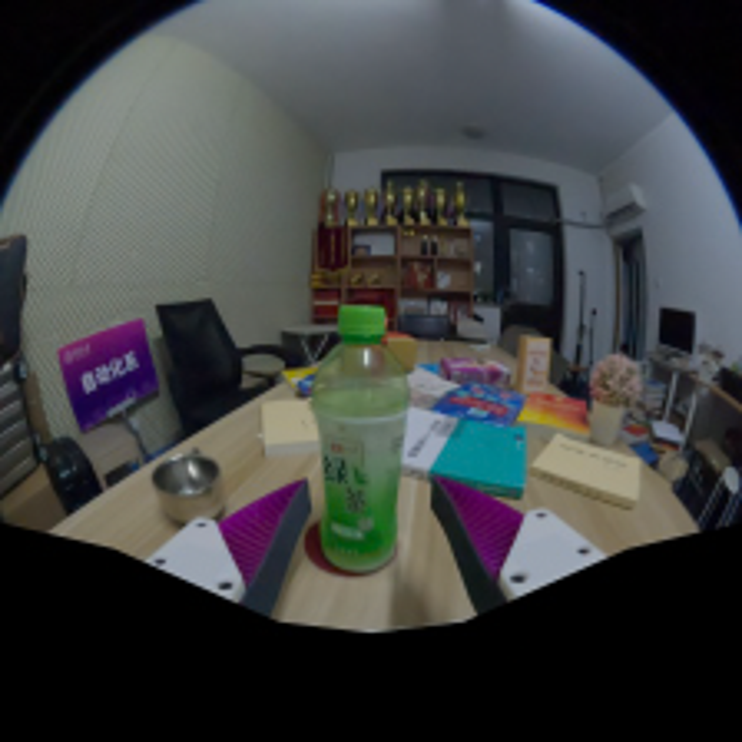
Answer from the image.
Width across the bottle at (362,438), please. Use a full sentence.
In reality, the bottle at (362,438) is 4.8 cm wide.
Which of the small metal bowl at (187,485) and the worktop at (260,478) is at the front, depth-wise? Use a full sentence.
Between the small metal bowl at (187,485) and the worktop at (260,478), the lens is nearest to the small metal bowl.
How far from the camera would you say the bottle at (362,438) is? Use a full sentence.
From where the picture was taken, the bottle at (362,438) is about 15.5 cm away.
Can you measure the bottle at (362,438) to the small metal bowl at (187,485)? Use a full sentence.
The Euclidean distance from the bottle at (362,438) to the small metal bowl at (187,485) measures 23.3 cm.
